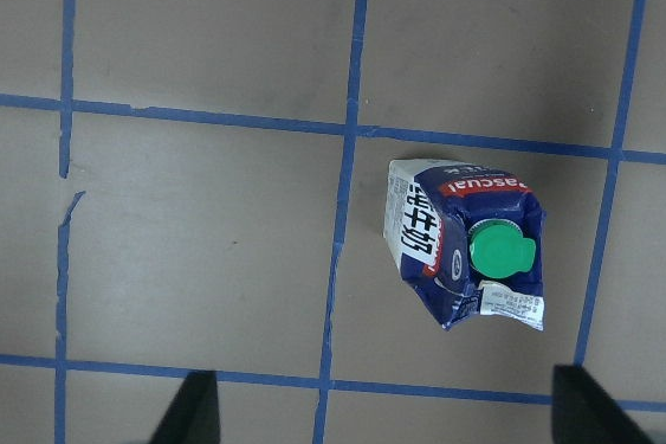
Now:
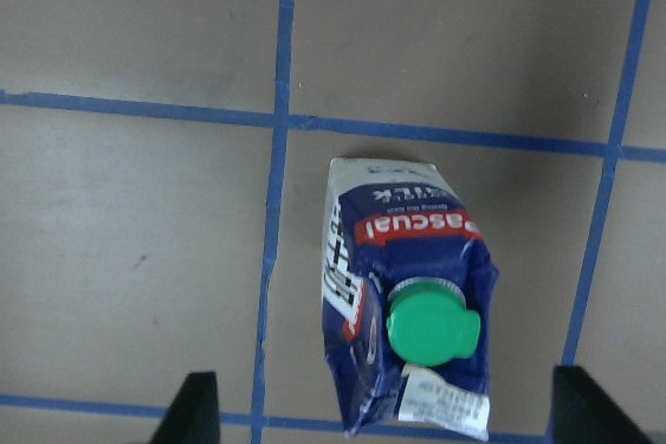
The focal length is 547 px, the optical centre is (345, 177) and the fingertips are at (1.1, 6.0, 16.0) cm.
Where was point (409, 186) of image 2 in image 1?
[471, 166]
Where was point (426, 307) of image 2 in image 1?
[497, 236]
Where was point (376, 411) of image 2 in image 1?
[463, 312]
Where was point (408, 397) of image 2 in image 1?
[485, 300]
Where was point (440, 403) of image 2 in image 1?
[509, 303]
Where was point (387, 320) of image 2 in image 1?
[470, 246]
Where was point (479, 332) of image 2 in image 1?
[535, 252]
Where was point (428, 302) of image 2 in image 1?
[498, 233]
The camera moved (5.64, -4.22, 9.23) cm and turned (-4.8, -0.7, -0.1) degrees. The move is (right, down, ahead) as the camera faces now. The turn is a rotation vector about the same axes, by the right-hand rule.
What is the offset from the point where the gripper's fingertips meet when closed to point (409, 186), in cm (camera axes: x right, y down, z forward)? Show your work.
Same point in image 1: (471, 166)
Lens distortion: small
Corrected for the turn = (471, 166) rotated by (4.8, 0.7, 0.1) degrees = (479, 120)
Disparity in x = 479 − 409 = 70 px
Pixels from centre = 479 − 345 = 134 px
Depth = (focal length × move right − pixels from centre × move ahead) ÷ disparity = (547 × 5.64 − 134 × 9.23) ÷ 70 = (3085.08 − 1236.82) ÷ 70 = 1848.26 ÷ 70 = 26.4 cm
Right of the camera = (x − centre x) × depth ÷ focal length = (409 − 345) × 26.4 ÷ 547 = 3.1 cm
Down from the camera = (y − centre y) × depth ÷ focal length = (186 − 177) × 26.4 ÷ 547 = 0.4 cm
From the fingertips = (right, down, depth) − fingertips = (3.1, 0.4, 26.4) − (1.1, 6.0, 16.0) = (2.0, -5.6, 10.4) cm
Is that point where the fingertips would close? no
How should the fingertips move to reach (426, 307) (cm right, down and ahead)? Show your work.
Same point in image 1: (497, 236)
Lens distortion: small
Corrected for the turn = (497, 236) rotated by (4.8, 0.7, 0.1) degrees = (503, 190)
Disparity in y = 190 − 307 = -117 px
Pixels from centre = 190 − 177 = 13 px
Depth = (focal length × move down − pixels from centre × move ahead) ÷ disparity = (547 × (-4.22) − 13 × 9.23) ÷ (-117) = (-2308.34 − 119.99) ÷ (-117) = -2428.33 ÷ (-117) = 20.8 cm
Right of the camera = (x − centre x) × depth ÷ focal length = (426 − 345) × 20.8 ÷ 547 = 3.1 cm
Down from the camera = (y − centre y) × depth ÷ focal length = (307 − 177) × 20.8 ÷ 547 = 4.9 cm
From the fingertips = (right, down, depth) − fingertips = (3.1, 4.9, 20.8) − (1.1, 6.0, 16.0) = (2.0, -1.1, 4.8) cm
Is that point where the fingertips would close? no
